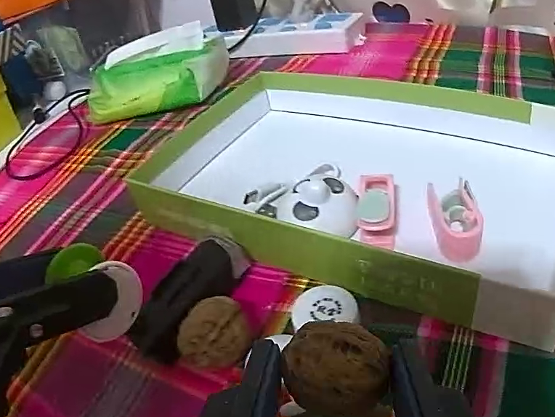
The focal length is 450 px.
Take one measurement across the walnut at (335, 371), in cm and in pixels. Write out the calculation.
Actual size ≈ 2.5 cm
Edges: (335, 322), (335, 415)
Apparent size = 415 − 322 = 93 px
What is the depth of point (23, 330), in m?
0.12
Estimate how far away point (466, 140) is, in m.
0.28
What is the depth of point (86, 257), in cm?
17.1
